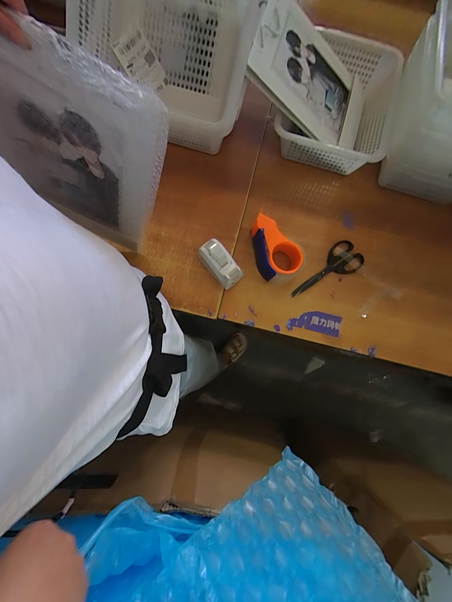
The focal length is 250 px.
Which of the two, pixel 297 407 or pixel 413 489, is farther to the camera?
pixel 297 407

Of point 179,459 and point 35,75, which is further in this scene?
point 179,459

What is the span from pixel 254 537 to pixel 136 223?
544mm

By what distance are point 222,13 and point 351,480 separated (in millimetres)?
1208

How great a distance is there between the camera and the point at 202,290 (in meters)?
0.586

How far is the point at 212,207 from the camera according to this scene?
25.02 inches

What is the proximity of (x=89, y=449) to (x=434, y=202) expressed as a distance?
87.4 centimetres

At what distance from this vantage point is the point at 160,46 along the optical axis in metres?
0.597

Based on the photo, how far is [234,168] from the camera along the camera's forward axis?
66.6 cm

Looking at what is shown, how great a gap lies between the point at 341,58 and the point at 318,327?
727 millimetres

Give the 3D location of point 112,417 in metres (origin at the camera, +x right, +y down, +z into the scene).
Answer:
(-0.123, 0.126, 0.266)

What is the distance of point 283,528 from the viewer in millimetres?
373

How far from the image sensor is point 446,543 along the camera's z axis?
446mm

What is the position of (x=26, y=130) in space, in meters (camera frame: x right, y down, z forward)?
(-0.287, -0.246, 0.355)

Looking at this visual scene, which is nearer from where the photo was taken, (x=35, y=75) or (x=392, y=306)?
(x=35, y=75)

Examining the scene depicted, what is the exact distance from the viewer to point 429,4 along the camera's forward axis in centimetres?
74.7

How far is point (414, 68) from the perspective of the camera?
1.938 ft

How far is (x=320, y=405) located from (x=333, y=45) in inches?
50.69

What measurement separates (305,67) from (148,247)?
0.584 metres

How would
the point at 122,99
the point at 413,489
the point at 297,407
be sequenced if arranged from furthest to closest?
1. the point at 297,407
2. the point at 413,489
3. the point at 122,99

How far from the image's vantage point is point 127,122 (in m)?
0.291

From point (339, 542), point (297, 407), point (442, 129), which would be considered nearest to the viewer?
point (339, 542)

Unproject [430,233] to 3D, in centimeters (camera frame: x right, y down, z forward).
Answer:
(52.3, -17.4, 63.0)
